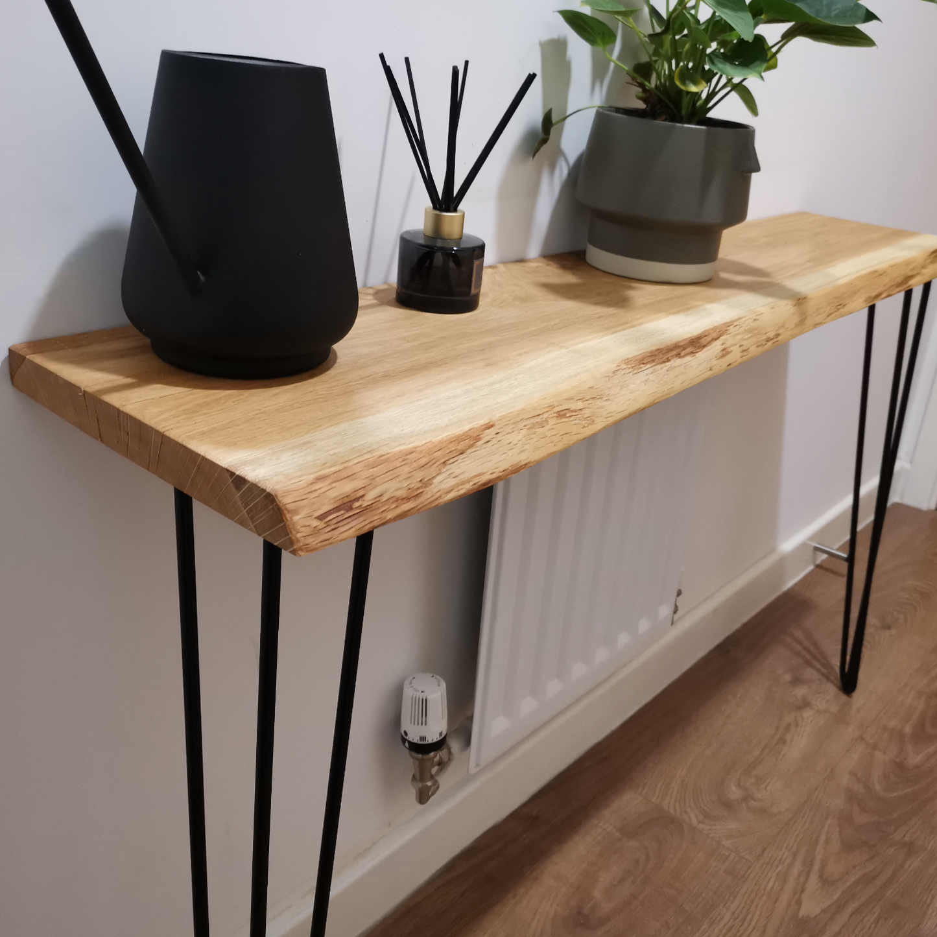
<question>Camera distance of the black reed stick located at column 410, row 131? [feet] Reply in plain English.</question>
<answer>From where the picture was taken, the black reed stick located at column 410, row 131 is about 4.0 feet away.</answer>
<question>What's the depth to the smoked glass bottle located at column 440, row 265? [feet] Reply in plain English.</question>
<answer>The camera is separated from the smoked glass bottle located at column 440, row 265 by 4.1 feet.</answer>
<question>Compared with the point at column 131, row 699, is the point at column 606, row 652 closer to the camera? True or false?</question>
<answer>False.</answer>
